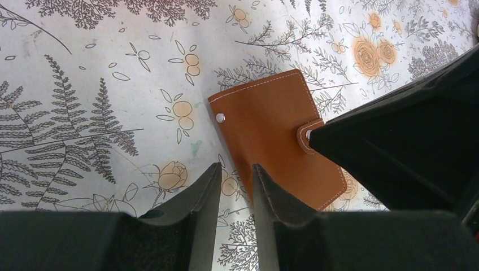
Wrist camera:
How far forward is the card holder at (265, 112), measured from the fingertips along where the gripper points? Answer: 4.0 cm
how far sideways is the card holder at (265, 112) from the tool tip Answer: 1.9 cm to the right
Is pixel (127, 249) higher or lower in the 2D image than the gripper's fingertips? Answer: lower
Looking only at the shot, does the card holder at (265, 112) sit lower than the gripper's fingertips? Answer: no
